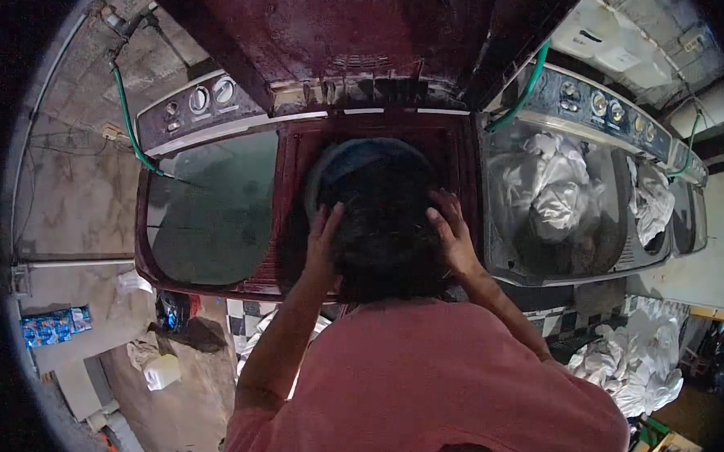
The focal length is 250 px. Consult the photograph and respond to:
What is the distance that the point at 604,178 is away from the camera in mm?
510

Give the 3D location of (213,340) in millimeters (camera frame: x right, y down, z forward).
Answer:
(-990, 728, 1291)

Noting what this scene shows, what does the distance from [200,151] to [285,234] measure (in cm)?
57.1

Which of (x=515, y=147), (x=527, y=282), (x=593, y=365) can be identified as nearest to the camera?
(x=527, y=282)

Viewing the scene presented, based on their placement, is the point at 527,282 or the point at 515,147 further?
the point at 515,147

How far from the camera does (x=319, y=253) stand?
13.92 inches

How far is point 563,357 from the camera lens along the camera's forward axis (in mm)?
1030

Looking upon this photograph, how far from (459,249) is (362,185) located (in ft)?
0.806

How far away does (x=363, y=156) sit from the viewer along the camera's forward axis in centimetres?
52.5

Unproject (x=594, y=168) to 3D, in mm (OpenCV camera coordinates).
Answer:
(748, -200, 527)

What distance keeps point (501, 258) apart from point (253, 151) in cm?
90.1

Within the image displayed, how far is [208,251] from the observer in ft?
2.151

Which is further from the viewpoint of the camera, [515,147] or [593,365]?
[593,365]

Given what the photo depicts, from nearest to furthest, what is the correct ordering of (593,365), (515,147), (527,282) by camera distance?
1. (527,282)
2. (515,147)
3. (593,365)

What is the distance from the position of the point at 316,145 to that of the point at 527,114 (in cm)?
49.0

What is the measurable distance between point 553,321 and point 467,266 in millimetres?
1558

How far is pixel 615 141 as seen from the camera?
396 mm

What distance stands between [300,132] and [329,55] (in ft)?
0.737

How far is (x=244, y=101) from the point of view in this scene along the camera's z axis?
43.7 centimetres

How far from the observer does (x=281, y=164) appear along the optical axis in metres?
0.502

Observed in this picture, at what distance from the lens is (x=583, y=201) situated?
1.764 feet

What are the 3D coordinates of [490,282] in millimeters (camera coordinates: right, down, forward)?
(192, 85, 331)
